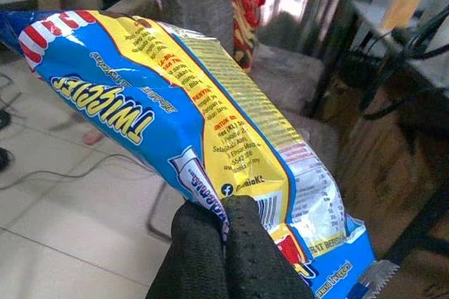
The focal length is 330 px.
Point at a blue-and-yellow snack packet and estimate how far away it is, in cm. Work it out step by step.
Position in the image: (212, 125)
Opposite edges: (69, 10), (383, 273)
Apparent size = √((383 − 69)² + (273 − 10)²) = 410 px
Actual size ≈ 14.9 cm
Distance from the camera = focal length × actual size ÷ apparent size = 330 × 14.9 ÷ 410 = 12.0 cm
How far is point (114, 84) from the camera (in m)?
0.101
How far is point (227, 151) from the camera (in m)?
0.111
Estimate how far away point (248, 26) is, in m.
1.169
